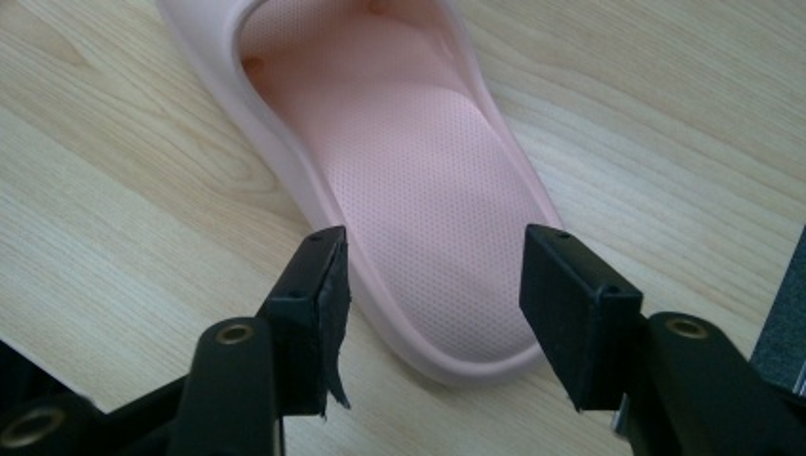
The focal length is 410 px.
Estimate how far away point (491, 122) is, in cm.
16.7
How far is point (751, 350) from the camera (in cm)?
17.7
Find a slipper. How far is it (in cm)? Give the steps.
Location: (343, 78)
Endpoints: (304, 211), (484, 87)
Span in the image = √((484 − 304)² + (211 − 87)²) = 219 px
Actual span ≈ 8.9 cm
Distance from the camera = focal length × actual span / span in the image = 410 × 8.9 / 219 = 16.7 cm
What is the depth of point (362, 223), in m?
0.16
